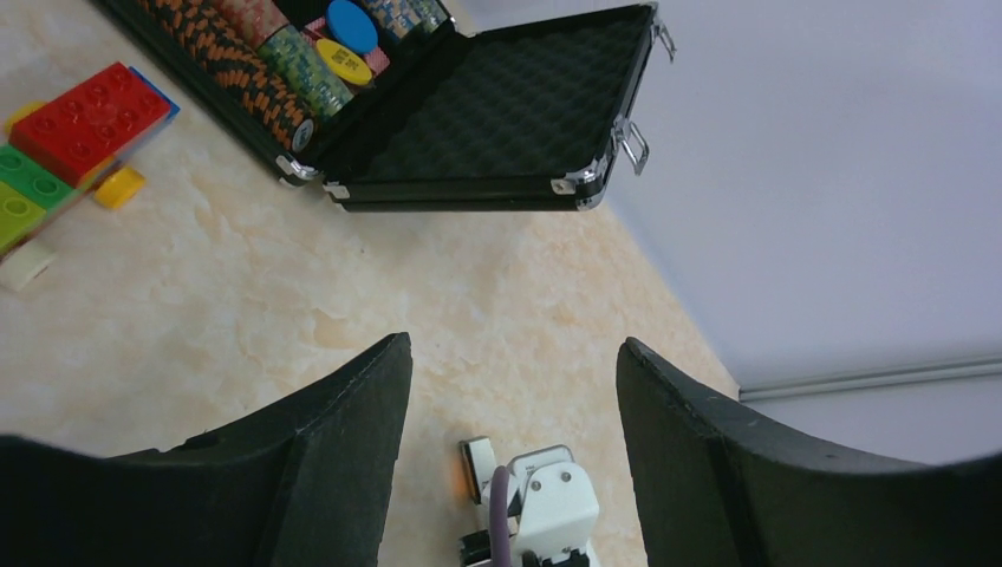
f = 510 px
How long does the red toy block measure from end to end? Round it.
=> 7 cm.
